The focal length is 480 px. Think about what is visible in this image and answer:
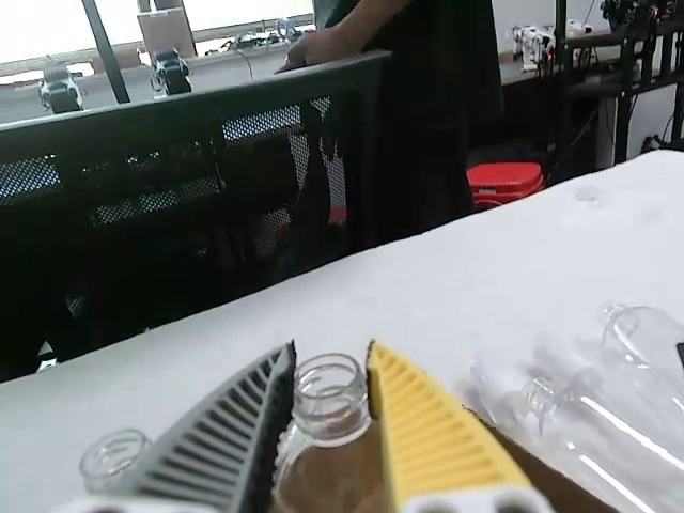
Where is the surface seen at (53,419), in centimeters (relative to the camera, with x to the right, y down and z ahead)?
(-25.0, 13.9, 41.9)

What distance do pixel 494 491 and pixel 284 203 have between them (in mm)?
566

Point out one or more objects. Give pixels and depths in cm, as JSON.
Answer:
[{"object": "uncapped bottle", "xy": [326, 401], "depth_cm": 12.4}]

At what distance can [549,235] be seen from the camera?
0.483m

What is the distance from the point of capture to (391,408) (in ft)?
0.347

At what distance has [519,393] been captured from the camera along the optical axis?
29.3 centimetres

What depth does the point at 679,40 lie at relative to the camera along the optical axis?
1933 mm

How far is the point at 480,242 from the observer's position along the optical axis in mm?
507

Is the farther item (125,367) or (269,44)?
(269,44)

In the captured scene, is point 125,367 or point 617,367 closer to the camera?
point 617,367

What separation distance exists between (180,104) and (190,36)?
1.941 metres

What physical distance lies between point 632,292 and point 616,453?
0.159 m

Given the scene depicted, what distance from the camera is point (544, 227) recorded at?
19.75 inches

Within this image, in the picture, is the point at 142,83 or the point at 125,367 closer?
the point at 125,367

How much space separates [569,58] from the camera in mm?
2020

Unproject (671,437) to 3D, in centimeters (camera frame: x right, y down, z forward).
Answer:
(17.5, 9.5, 25.5)

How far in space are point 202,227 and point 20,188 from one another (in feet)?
0.617

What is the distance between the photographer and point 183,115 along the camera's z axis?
0.515m
